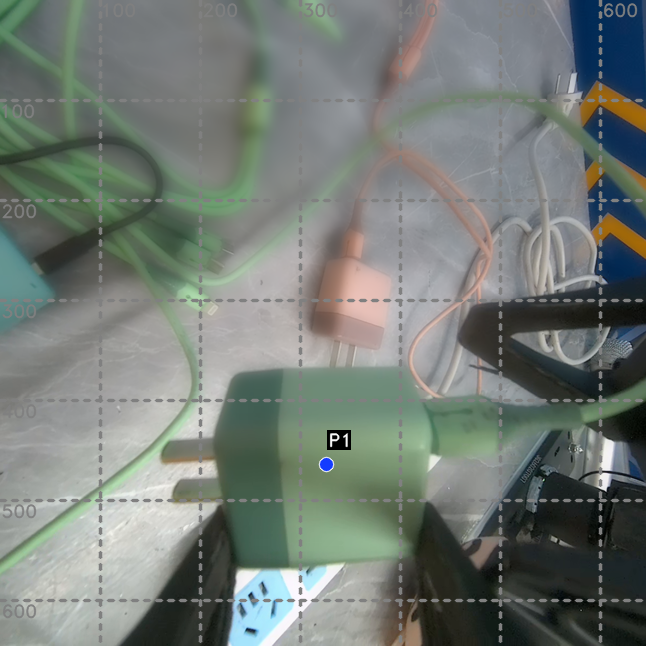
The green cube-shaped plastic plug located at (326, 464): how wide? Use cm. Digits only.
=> 4.4
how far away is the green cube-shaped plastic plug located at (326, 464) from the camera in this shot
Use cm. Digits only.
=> 7.4
